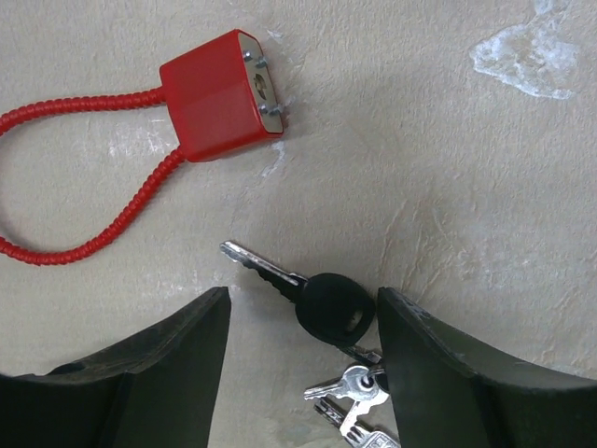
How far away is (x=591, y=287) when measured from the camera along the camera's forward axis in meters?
0.136

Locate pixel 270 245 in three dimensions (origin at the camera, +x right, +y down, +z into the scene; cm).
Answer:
(-1.0, 0.8, 15.5)

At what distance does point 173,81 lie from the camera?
0.128 metres

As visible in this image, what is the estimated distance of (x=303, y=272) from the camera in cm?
15.5

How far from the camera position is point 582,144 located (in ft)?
0.413

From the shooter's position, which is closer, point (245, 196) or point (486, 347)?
point (486, 347)

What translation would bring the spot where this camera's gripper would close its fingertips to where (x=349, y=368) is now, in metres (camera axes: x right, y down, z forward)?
(0.019, 0.029, 0.012)

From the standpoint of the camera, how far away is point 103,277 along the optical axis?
173 mm

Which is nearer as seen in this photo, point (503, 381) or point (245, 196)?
point (503, 381)

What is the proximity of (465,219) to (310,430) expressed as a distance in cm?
11.0

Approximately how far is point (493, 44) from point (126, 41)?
0.125m

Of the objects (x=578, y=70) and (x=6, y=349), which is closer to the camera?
(x=578, y=70)

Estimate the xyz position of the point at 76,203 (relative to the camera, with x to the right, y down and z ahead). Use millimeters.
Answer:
(-90, -9, 167)

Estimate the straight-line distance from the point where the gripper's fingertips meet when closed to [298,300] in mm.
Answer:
7

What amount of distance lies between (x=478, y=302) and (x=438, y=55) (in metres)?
0.086

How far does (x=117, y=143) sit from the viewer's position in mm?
157

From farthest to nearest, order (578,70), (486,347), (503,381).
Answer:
(578,70) → (486,347) → (503,381)

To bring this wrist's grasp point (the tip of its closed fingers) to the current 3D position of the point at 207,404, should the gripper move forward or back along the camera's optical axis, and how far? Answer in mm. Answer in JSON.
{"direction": "back", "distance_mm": 35}

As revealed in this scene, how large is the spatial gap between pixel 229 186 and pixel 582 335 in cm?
13.8

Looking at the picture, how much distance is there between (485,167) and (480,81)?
27 millimetres

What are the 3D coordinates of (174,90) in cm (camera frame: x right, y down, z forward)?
(-3.9, -4.2, 12.8)

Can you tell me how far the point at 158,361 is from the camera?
0.077 metres

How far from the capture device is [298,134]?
0.143 metres

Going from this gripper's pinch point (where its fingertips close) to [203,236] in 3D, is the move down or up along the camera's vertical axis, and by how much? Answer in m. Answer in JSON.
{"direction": "up", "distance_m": 0.023}

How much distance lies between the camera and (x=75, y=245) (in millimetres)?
172

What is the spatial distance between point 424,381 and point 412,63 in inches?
3.82

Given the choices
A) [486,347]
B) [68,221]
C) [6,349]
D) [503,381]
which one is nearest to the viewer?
[503,381]
